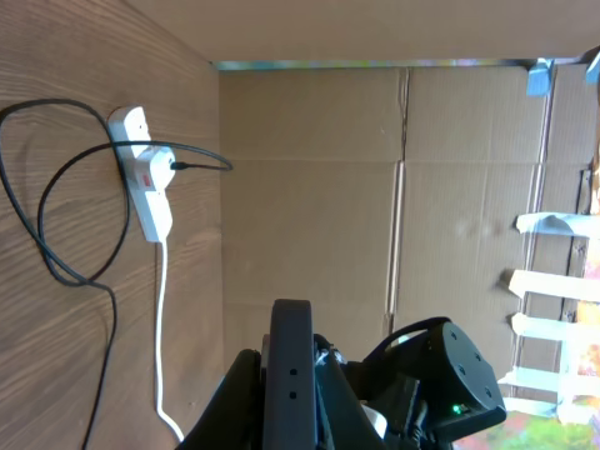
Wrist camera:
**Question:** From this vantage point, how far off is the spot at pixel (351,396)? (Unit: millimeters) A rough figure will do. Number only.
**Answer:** 72

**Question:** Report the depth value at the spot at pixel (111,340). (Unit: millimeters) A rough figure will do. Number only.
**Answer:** 526

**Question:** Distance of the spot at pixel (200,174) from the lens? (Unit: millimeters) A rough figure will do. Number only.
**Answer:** 880

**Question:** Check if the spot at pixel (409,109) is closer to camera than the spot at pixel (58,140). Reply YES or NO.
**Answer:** NO

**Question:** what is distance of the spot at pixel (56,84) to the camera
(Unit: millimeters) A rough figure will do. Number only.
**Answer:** 403

